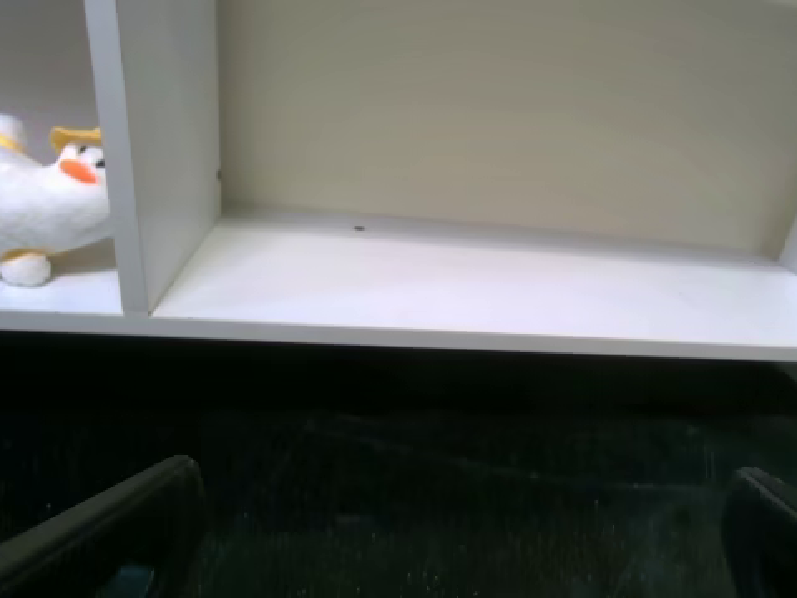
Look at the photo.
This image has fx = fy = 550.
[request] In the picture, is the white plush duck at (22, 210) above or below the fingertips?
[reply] above
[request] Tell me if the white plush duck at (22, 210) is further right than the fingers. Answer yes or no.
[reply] no
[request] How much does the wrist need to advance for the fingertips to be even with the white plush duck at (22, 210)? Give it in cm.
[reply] approx. 20.5 cm
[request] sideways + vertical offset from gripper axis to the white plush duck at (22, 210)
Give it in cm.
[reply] left 24.5 cm / down 2.0 cm
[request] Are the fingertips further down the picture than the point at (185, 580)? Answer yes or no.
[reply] no
